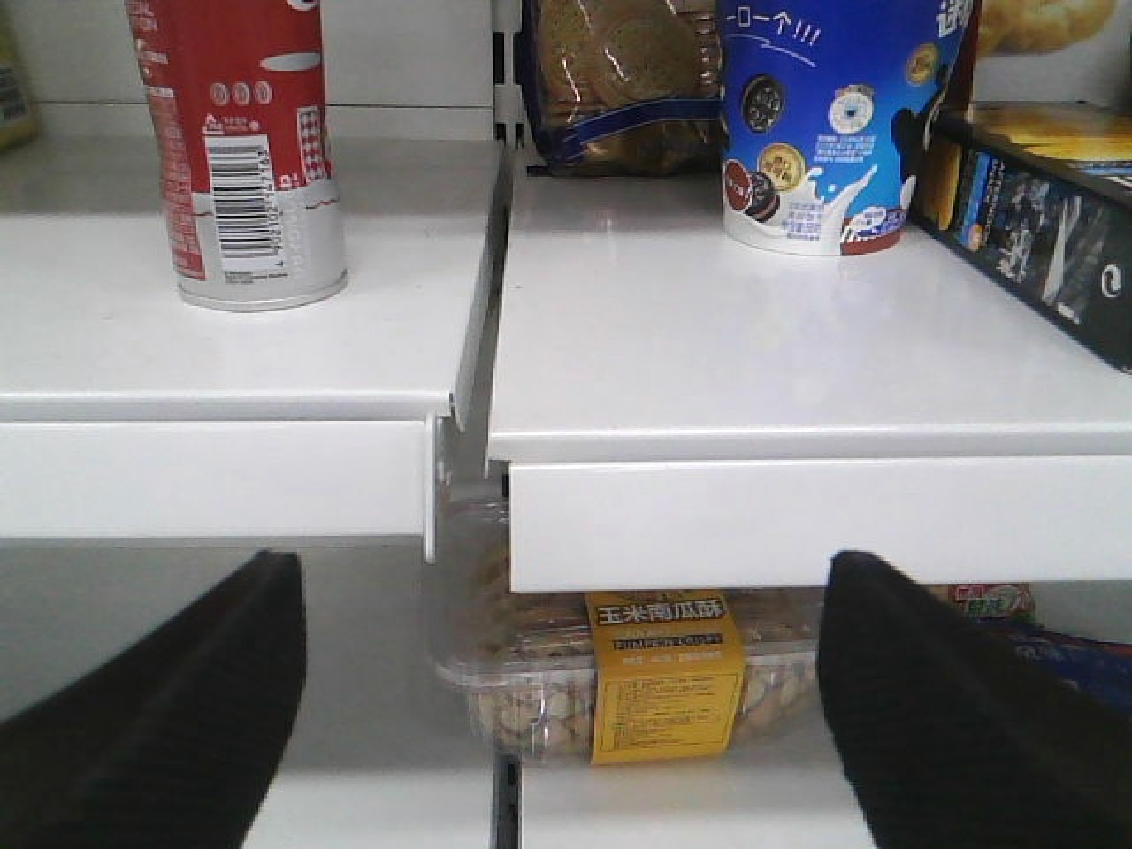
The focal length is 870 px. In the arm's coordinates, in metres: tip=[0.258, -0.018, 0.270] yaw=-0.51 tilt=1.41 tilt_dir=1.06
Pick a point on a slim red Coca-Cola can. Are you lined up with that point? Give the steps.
Slim red Coca-Cola can: pixel (234, 78)
Where the gripper would land if lowered straight down: (560, 695)
Gap right in the image ≈ -0.089 m
Gap up in the image ≈ 0.162 m
Image right, in the arm's axes = (cos(yaw), sin(yaw)) = (cos(-0.51), sin(-0.51)) = (0.873, -0.488)
Image up, in the arm's axes = (-sin(yaw), cos(yaw)) = (0.488, 0.873)
Move = gap right * image right + gap up * image up = -0.089 * (0.873, -0.488) + 0.162 * (0.488, 0.873) = (0.001, 0.185) m
Goal = tip + move = (0.258, -0.018) + (0.001, 0.185) = (0.259, 0.167) m
Distance to move = sqrt(0.001^2 + 0.185^2) = 0.185 m
Lined up (within 0.02 m)? 0.185 >= 0.02, so no
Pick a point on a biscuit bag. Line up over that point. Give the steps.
Biscuit bag: pixel (619, 75)
Where the gripper would land if lowered straight down: (560, 695)
Gap right in the image ≈ 0.030 m
Gap up in the image ≈ 0.340 m
Image right, in the arm's axes = (cos(yaw), sin(yaw)) = (cos(-0.51), sin(-0.51)) = (0.873, -0.488)
Image up, in the arm's axes = (-sin(yaw), cos(yaw)) = (0.488, 0.873)
Move = gap right * image right + gap up * image up = 0.030 * (0.873, -0.488) + 0.340 * (0.488, 0.873) = (0.192, 0.282) m
Goal = tip + move = (0.258, -0.018) + (0.192, 0.282) = (0.450, 0.264) m
Distance to move = sqrt(0.192^2 + 0.282^2) = 0.341 m
Lined up to begin with (within 0.02 m)? 0.341 >= 0.02, so no
